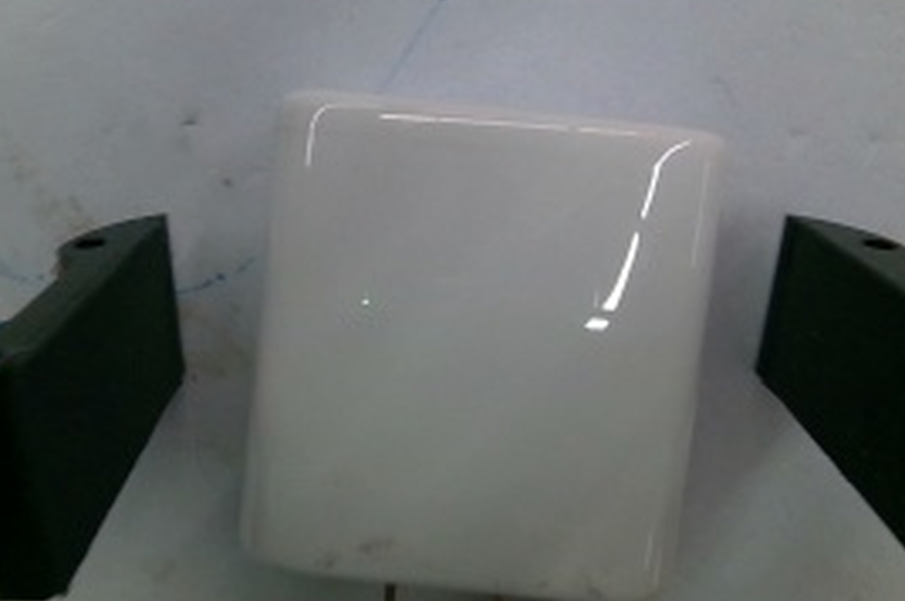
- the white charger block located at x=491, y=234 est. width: 1.8 in
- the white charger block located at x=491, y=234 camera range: 3.0 in
